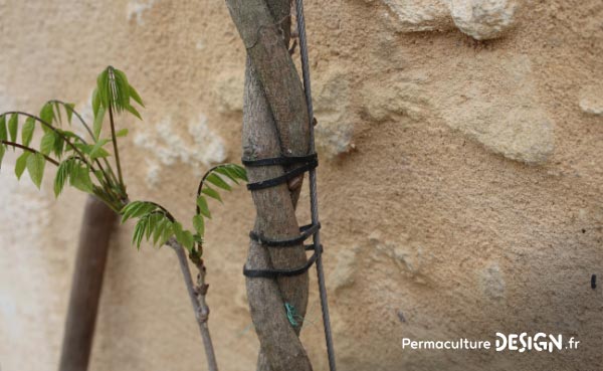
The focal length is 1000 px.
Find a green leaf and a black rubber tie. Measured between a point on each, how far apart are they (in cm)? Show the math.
Green leaf: pixel (121, 90), depth ~ 60.9 cm
Black rubber tie: pixel (284, 271), depth ~ 61.3 cm
Offset in the image plane ~ 15.0 cm
Depth offset = 61.3 - 60.9 = 0.4 cm
Distance = sqrt(offset in the image plane**2 + depth offset**2) = sqrt(15.0**2 + 0.4**2) = 15.0 cm
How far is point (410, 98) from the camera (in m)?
0.650
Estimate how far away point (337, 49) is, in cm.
67.0
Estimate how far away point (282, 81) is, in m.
0.591
